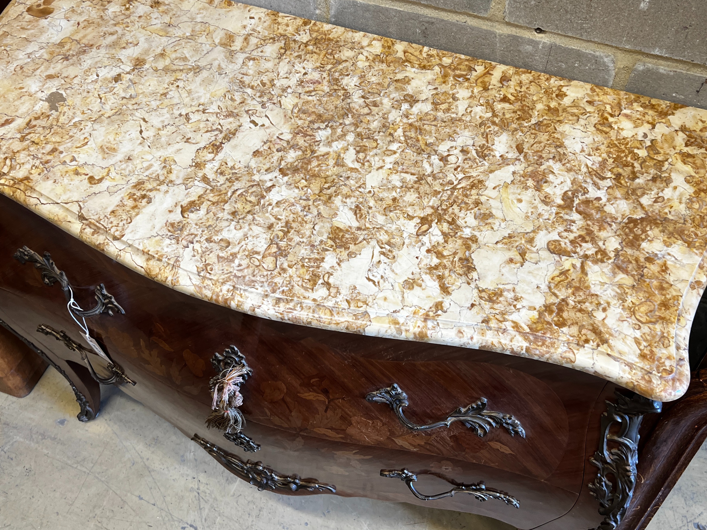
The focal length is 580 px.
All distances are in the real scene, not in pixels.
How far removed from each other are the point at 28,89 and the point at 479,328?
0.70 m

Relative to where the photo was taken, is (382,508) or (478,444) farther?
(382,508)

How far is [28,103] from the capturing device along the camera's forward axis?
2.59 ft

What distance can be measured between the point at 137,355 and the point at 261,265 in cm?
34

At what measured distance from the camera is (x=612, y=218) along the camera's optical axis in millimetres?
670

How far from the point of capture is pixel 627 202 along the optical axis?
0.68 meters

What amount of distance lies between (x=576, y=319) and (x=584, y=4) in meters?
0.47

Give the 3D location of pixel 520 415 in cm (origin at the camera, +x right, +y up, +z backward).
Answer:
(20, -18, -68)

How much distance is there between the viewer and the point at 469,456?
0.76 metres

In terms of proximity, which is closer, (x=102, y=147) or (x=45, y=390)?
(x=102, y=147)

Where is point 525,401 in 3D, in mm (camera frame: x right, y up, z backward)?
(199, -158, -664)

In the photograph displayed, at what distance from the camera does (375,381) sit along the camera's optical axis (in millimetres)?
699

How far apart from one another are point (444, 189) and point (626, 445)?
357 millimetres

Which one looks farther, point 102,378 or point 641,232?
point 102,378

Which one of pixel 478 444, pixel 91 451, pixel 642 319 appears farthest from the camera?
pixel 91 451

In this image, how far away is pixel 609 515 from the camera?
72 centimetres

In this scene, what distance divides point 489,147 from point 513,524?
601mm

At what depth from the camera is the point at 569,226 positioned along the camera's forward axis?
0.67 m

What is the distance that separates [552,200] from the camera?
0.69 meters

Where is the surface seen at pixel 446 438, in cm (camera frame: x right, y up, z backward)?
(12, -22, -74)

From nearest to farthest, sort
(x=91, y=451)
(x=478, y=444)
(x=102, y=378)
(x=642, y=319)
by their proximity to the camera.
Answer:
1. (x=642, y=319)
2. (x=478, y=444)
3. (x=102, y=378)
4. (x=91, y=451)

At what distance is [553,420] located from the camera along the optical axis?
2.21ft

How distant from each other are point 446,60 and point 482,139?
169 millimetres
